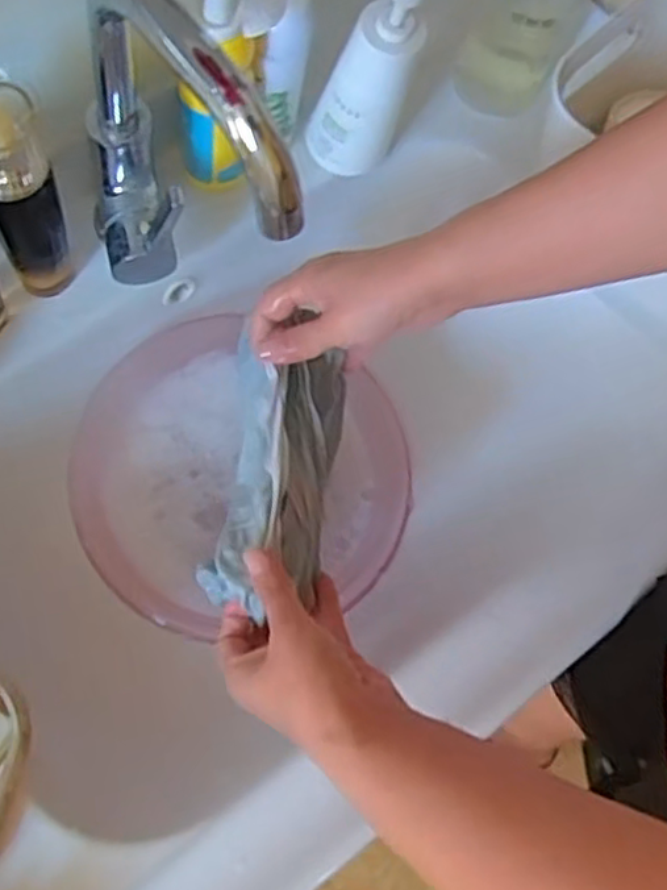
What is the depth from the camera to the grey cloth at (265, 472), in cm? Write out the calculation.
Opposite edges: (309, 360), (257, 625)
True size across the view ≈ 17.0 cm
Apparent size = √((309 - 257)² + (625 - 360)²) = 270 px
Focal length ≈ 830 px
Depth = focal length × true size / apparent size = 830 × 17.0 / 270 = 52.3 cm
